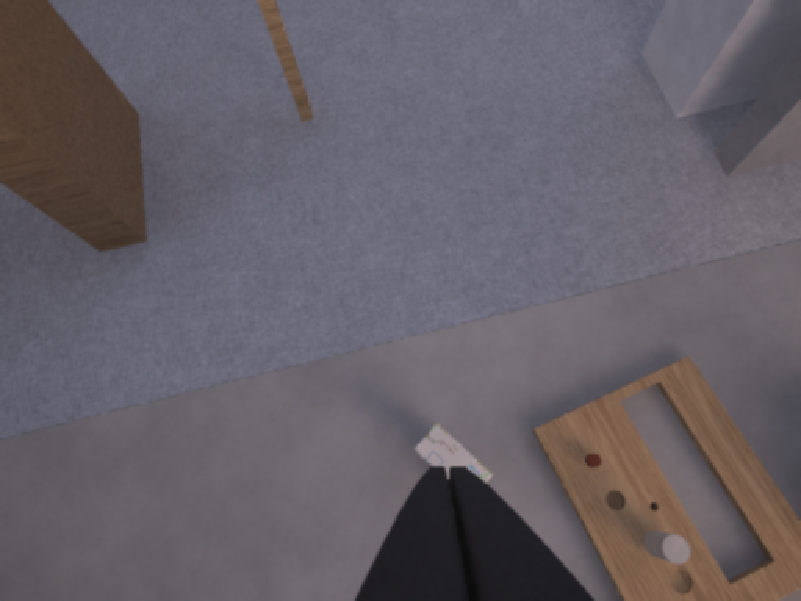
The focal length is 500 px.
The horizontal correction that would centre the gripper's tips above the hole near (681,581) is 21.5 cm.
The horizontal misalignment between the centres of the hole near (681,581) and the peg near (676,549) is 3.2 cm.
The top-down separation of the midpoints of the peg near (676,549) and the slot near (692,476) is 6.8 cm.
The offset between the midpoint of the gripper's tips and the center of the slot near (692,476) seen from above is 22.6 cm.
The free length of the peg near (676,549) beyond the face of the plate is 3.7 cm.
